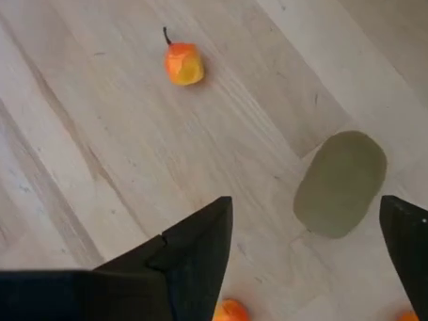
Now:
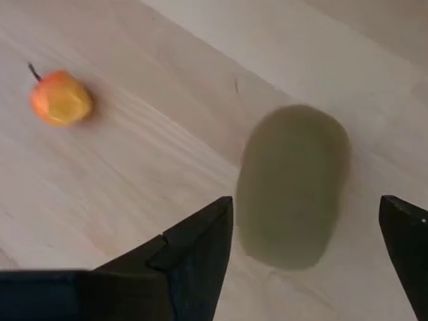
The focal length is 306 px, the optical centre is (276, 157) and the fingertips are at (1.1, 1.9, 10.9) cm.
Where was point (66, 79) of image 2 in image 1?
[194, 51]
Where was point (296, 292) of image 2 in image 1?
[312, 255]
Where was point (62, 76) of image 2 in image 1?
[192, 48]
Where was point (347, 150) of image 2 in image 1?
[381, 172]
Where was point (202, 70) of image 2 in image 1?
[295, 79]
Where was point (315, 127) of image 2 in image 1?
[368, 152]
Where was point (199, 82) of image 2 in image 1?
[290, 87]
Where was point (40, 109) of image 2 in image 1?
[172, 70]
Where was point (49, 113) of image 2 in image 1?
[177, 74]
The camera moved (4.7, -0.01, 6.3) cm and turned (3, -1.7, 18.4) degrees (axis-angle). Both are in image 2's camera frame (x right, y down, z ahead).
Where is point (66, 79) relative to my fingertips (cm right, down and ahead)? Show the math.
Match in image 1: (194, 51)
Lens distortion: small
Without the rotation = (194, 51) rotated by (-3, 1.7, -18.4) degrees = (179, 98)
Disparity in x = 179 - 66 = 113 px
Pixels from centre = 179 - 276 = -97 px
Depth = (focal length * move right - pixels from centre * move ahead) / disparity = (306 * 4.7 - (-97) * 6.3) / 113 = (1438.2 - (-611.1)) / 113 = 2049.3 / 113 = 18.1 cm
Right of the camera: about -12.6 cm
Down from the camera: about -4.7 cm
Offset = (right, down, depth) - fingertips = (-12.6, -4.7, 18.1) - (1.1, 1.9, 10.9) = (-13.7, -6.6, 7.2) cm
If I closed now, would that point be between the fingertips? no
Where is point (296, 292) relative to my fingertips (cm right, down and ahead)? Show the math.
Match in image 1: (312, 255)
Lens distortion: small
Without the rotation = (312, 255) rotated by (-3, 1.7, -18.4) degrees = (354, 255)
Disparity in x = 354 - 296 = 58 px
Pixels from centre = 354 - 276 = 78 px
Depth = (focal length * move right - pixels from centre * move ahead) / disparity = (306 * 4.7 - 78 * 6.3) / 58 = (1438.2 - 491.4) / 58 = 946.8 / 58 = 16.3 cm
Right of the camera = (x - centre x) * depth / focal length = (296 - 276) * 16.3 / 306 = 1.1 cm
Down from the camera = (y - centre y) * depth / focal length = (292 - 157) * 16.3 / 306 = 7.2 cm
Offset = (right, down, depth) - fingertips = (1.1, 7.2, 16.3) - (1.1, 1.9, 10.9) = (0.0, 5.3, 5.4) cm
If I closed now, would that point be between the fingertips? no
